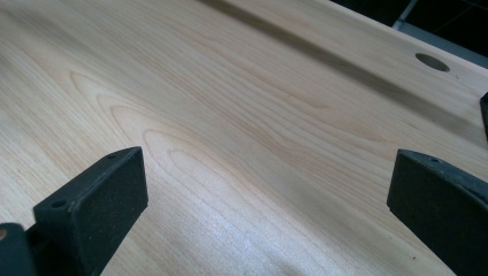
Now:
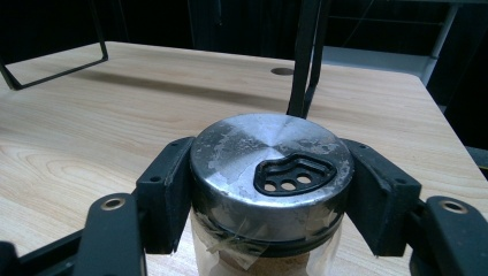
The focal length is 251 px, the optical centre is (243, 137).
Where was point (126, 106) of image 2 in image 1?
[240, 54]
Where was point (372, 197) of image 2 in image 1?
on the gripper
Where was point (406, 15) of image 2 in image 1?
out of view
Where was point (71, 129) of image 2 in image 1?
[171, 72]
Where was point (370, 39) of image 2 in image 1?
[471, 34]
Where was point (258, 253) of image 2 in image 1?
moved
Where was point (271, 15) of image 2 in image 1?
out of view
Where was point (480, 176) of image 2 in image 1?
out of view
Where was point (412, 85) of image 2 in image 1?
out of view
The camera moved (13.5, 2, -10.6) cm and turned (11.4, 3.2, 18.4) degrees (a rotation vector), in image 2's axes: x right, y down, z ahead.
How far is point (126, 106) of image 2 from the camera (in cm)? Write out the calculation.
Same point in image 1: (240, 54)
Lens distortion: small
Corrected for the turn = (240, 54) rotated by (-11.4, -3.2, -18.4) degrees = (209, 113)
Parallax in x = 209 - 126 = 83 px
Pixels from centre = 209 - 243 = -34 px
Depth = (focal length × move right - pixels from centre × move ahead) / parallax = (251 × 13.5 - (-34) × (-10.6)) / 83 = (3388.5 - 360.4) / 83 = 3028.1 / 83 = 36.5 cm
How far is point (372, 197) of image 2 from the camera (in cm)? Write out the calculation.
Same point in image 1: it moves with the camera, so can't triangulate
Depth by eye ≈ 7.1 cm
